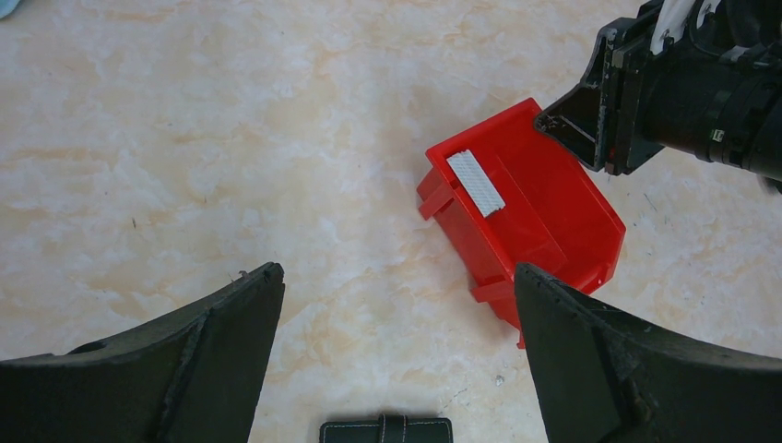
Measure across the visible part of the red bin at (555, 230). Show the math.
Physical size ≈ 12.7 cm
Edges: (458, 253), (584, 173)
Apparent size = √((584 − 458)² + (253 − 173)²) = 149 px
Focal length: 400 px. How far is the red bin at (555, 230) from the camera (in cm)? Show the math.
Depth = focal length × physical size ÷ apparent size = 400 × 12.7 ÷ 149 = 34.1 cm
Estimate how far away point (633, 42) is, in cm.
22.1
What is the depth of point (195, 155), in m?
0.345
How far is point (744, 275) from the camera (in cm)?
45.2
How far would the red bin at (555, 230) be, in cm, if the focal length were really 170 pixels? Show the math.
Depth = focal length × physical size ÷ apparent size = 170 × 12.7 ÷ 149 = 14.5 cm
